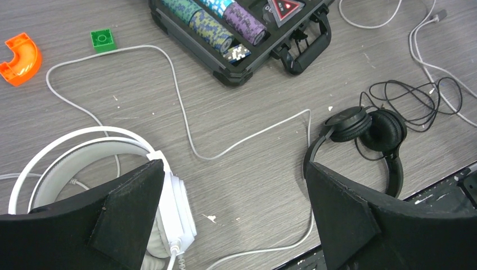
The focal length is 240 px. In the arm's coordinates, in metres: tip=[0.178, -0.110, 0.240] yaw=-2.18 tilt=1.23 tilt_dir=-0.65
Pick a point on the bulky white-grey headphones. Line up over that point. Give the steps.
Bulky white-grey headphones: at (172, 233)
Going straight down, the gripper lands at: (215, 201)
Gap right in the image ~ -0.048 m
Gap up in the image ~ -0.042 m
Image right, in the arm's axes = (cos(yaw), sin(yaw)) = (cos(-2.18), sin(-2.18)) = (-0.572, -0.820)
Image up, in the arm's axes = (-sin(yaw), cos(yaw)) = (0.820, -0.572)
Move = gap right * image right + gap up * image up = -0.048 * (-0.572, -0.820) + (-0.042) * (0.820, -0.572) = (-0.007, 0.063) m
Goal = tip + move = (0.178, -0.110) + (-0.007, 0.063) = (0.171, -0.047) m
Distance to move = sqrt((-0.007)**2 + 0.063**2) = 0.063 m
Lined up before moving (within 0.02 m)? 0.063 >= 0.02, so no
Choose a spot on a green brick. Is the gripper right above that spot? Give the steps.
Green brick: at (102, 36)
Going straight down, the gripper lands at: (215, 201)
Gap right in the image ~ -0.200 m
Gap up in the image ~ 0.260 m
Image right, in the arm's axes = (cos(yaw), sin(yaw)) = (cos(-2.18), sin(-2.18)) = (-0.572, -0.820)
Image up, in the arm's axes = (-sin(yaw), cos(yaw)) = (0.820, -0.572)
Move = gap right * image right + gap up * image up = -0.200 * (-0.572, -0.820) + 0.260 * (0.820, -0.572) = (0.328, 0.015) m
Goal = tip + move = (0.178, -0.110) + (0.328, 0.015) = (0.506, -0.095) m
Distance to move = sqrt(0.328**2 + 0.015**2) = 0.328 m
Lined up (within 0.02 m)? 0.328 >= 0.02, so no
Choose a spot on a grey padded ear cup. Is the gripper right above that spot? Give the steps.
Grey padded ear cup: at (381, 139)
Going straight down, the gripper lands at: (215, 201)
Gap right in the image ~ 0.257 m
Gap up in the image ~ 0.095 m
Image right, in the arm's axes = (cos(yaw), sin(yaw)) = (cos(-2.18), sin(-2.18)) = (-0.572, -0.820)
Image up, in the arm's axes = (-sin(yaw), cos(yaw)) = (0.820, -0.572)
Move = gap right * image right + gap up * image up = 0.257 * (-0.572, -0.820) + 0.095 * (0.820, -0.572) = (-0.069, -0.265) m
Goal = tip + move = (0.178, -0.110) + (-0.069, -0.265) = (0.109, -0.375) m
Distance to move = sqrt((-0.069)**2 + (-0.265)**2) = 0.274 m
Lined up (within 0.02 m)? 0.274 >= 0.02, so no
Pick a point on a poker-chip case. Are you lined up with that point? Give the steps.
Poker-chip case: at (232, 72)
Going straight down, the gripper lands at: (215, 201)
Gap right in the image ~ 0.016 m
Gap up in the image ~ 0.188 m
Image right, in the arm's axes = (cos(yaw), sin(yaw)) = (cos(-2.18), sin(-2.18)) = (-0.572, -0.820)
Image up, in the arm's axes = (-sin(yaw), cos(yaw)) = (0.820, -0.572)
Move = gap right * image right + gap up * image up = 0.016 * (-0.572, -0.820) + 0.188 * (0.820, -0.572) = (0.145, -0.121) m
Goal = tip + move = (0.178, -0.110) + (0.145, -0.121) = (0.323, -0.231) m
Distance to move = sqrt(0.145**2 + (-0.121)**2) = 0.189 m
Lined up (within 0.02 m)? 0.189 >= 0.02, so no
